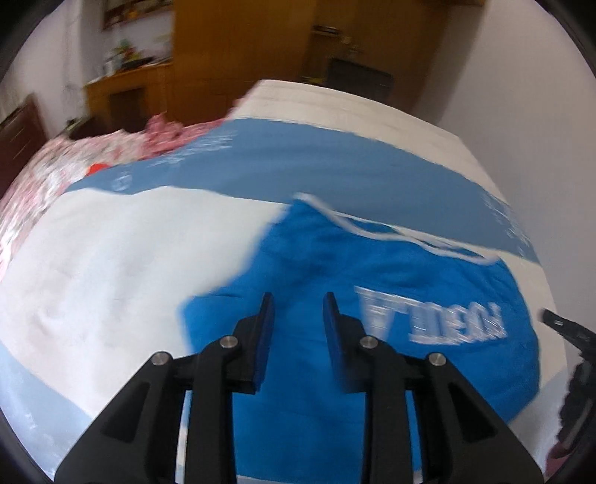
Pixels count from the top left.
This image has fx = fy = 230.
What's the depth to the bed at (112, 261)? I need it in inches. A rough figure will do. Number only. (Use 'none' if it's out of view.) 9
